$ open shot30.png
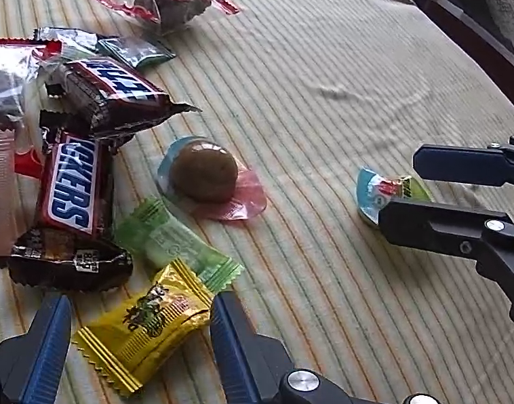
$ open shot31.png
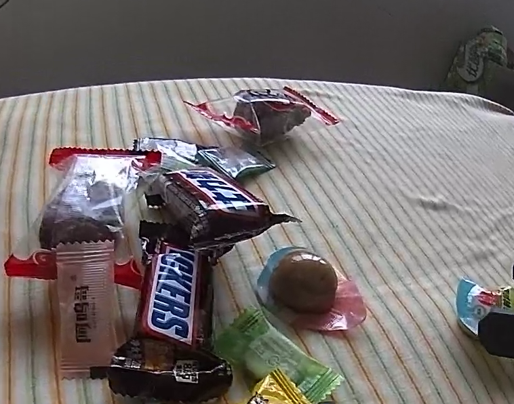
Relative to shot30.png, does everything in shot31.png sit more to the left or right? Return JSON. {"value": "right"}
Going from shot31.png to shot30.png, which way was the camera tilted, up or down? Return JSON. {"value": "down"}
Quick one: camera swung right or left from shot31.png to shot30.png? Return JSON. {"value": "right"}
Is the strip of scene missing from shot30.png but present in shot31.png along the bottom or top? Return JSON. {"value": "top"}
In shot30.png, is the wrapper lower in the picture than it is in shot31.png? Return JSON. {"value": "no"}
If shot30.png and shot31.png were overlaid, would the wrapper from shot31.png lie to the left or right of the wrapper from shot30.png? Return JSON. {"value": "right"}
